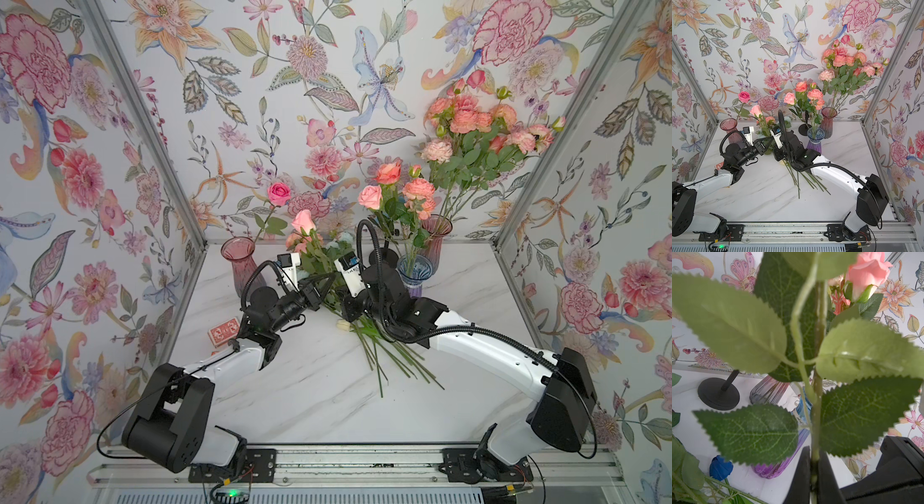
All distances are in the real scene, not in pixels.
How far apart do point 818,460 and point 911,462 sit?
0.292 feet

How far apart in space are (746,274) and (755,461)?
45.2 centimetres

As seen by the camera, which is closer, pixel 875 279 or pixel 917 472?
pixel 917 472

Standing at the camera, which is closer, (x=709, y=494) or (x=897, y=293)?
(x=709, y=494)

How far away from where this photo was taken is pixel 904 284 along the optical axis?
63.6 cm

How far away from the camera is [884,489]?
0.310 ft

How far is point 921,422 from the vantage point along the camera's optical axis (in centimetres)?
56.6

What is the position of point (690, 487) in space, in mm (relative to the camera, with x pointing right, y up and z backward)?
(-165, -159, -248)

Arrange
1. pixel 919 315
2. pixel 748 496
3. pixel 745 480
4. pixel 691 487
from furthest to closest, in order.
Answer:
pixel 919 315
pixel 745 480
pixel 748 496
pixel 691 487

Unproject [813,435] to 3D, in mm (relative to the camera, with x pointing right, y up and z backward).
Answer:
(8, -28, -75)

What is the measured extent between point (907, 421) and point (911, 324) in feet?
1.39

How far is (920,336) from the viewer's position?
23.19 inches

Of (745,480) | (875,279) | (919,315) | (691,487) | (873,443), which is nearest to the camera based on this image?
(873,443)

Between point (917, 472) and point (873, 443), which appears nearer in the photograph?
point (873, 443)

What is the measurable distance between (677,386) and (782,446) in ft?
1.41

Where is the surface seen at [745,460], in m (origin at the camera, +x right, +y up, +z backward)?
(-0.023, -0.035, -0.069)

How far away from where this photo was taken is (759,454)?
0.231ft

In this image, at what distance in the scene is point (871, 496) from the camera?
0.09m

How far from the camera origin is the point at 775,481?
382 millimetres

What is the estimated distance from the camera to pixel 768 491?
352mm

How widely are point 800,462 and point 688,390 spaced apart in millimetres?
429

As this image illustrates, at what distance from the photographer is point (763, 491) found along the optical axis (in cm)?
34.7
